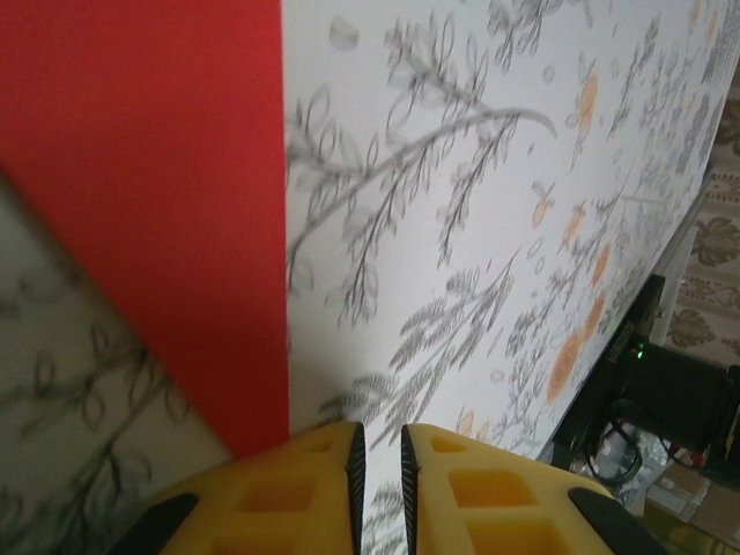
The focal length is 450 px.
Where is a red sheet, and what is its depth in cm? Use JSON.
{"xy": [142, 104], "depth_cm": 4.8}
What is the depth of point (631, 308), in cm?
34.8
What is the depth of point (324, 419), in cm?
9.0
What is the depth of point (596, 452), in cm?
31.6
